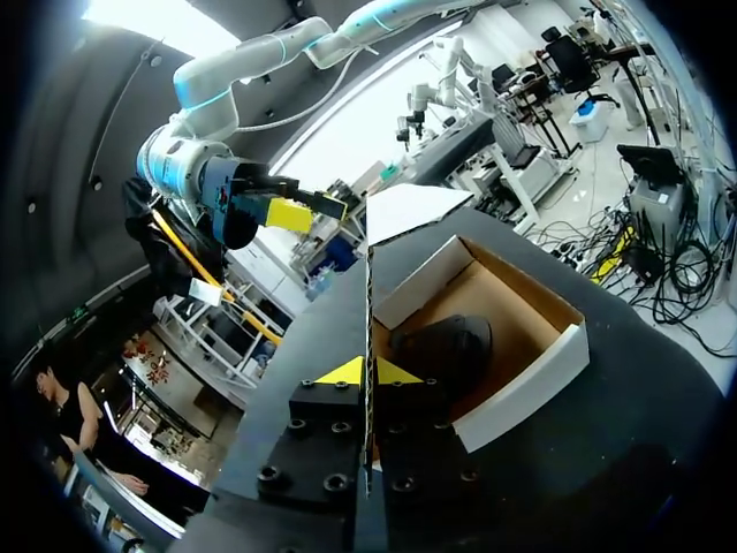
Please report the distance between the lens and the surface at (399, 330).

273 mm

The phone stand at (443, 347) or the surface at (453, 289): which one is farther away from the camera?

the surface at (453, 289)

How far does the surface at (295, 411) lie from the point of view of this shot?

71 mm

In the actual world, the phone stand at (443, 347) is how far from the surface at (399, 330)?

98 mm

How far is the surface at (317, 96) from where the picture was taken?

3705 mm

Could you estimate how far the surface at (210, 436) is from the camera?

3004 mm

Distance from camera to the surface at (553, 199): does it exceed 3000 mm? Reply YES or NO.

NO

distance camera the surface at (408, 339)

221 mm

